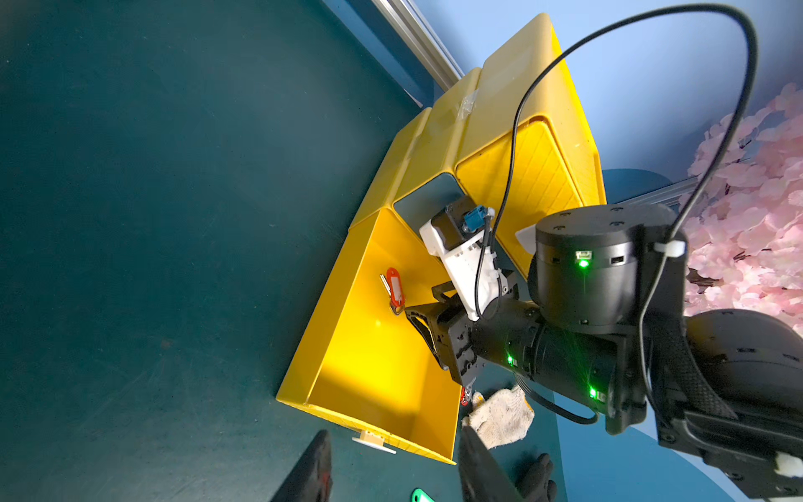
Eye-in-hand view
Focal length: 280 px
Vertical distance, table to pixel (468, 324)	0.12 m
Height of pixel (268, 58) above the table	0.00 m
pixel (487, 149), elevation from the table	0.17 m
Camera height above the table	0.25 m
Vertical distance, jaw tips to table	0.18 m
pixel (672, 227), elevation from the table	0.26 m
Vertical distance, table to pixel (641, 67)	0.28 m
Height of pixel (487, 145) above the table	0.17 m
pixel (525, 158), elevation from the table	0.19 m
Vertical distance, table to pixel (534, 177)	0.19 m
